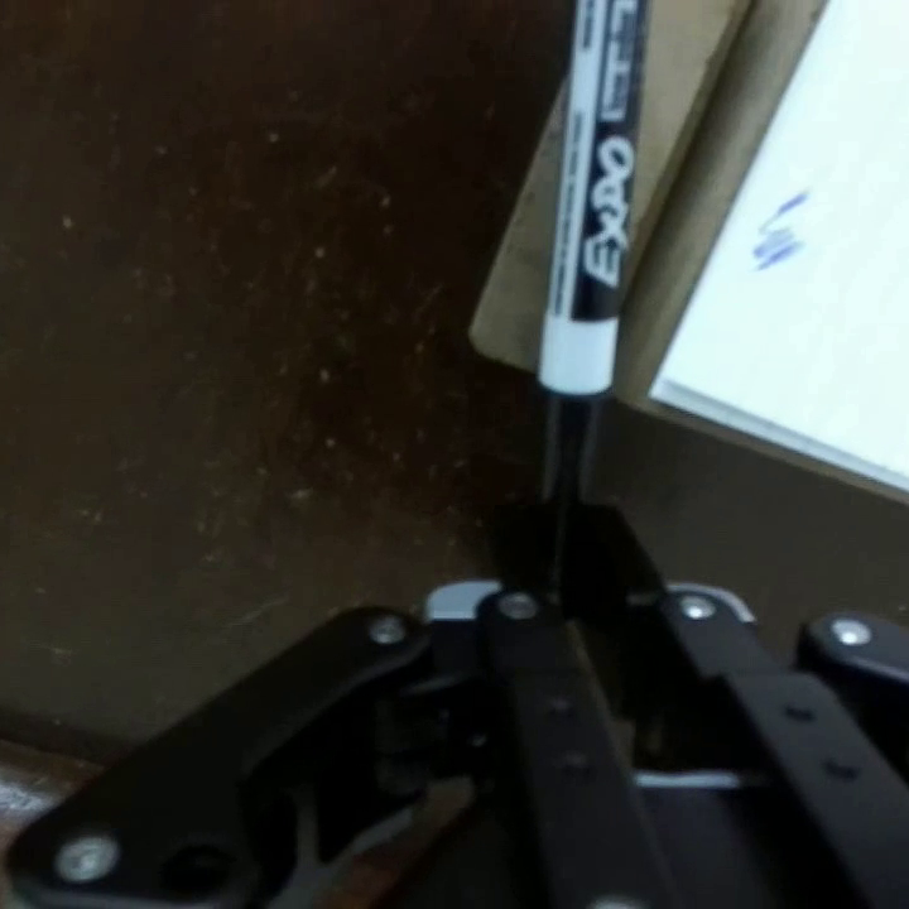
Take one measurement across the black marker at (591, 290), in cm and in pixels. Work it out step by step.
True size ≈ 1.1 cm
Opposite edges: (549, 286), (622, 294)
Size in the image = √((622 - 549)² + (294 - 286)²) = 73 px
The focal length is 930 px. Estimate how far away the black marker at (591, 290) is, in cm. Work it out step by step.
Depth = focal length × true size / size in the image = 930 × 1.1 / 73 = 14.0 cm
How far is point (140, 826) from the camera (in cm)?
8.6
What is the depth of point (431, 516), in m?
0.181
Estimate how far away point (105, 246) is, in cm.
16.4
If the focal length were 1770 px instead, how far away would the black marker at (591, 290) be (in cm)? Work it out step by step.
Depth = focal length × true size / size in the image = 1770 × 1.1 / 73 = 26.7 cm
